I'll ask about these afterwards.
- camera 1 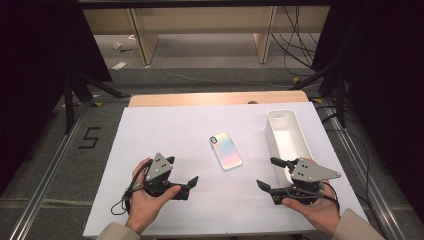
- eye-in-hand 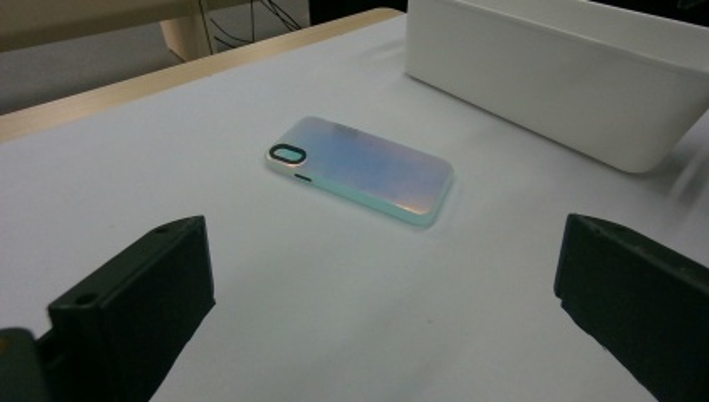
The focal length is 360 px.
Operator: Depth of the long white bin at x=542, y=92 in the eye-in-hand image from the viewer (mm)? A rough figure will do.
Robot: Approx. 322 mm.
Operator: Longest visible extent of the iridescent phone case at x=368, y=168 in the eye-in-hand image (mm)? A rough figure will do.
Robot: Approx. 150 mm.
